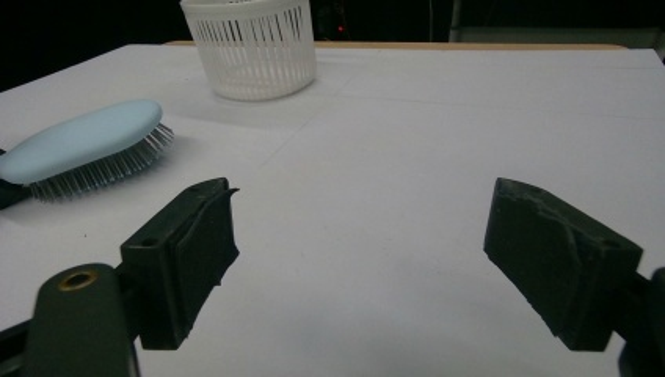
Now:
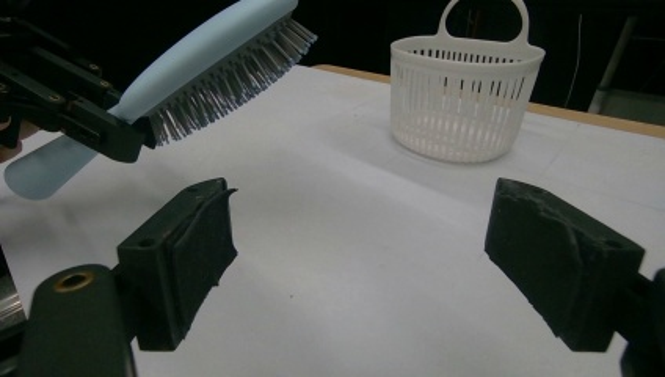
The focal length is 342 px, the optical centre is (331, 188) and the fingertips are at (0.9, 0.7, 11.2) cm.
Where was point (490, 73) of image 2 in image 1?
[270, 7]
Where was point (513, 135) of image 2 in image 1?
[313, 67]
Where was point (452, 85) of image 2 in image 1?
[244, 28]
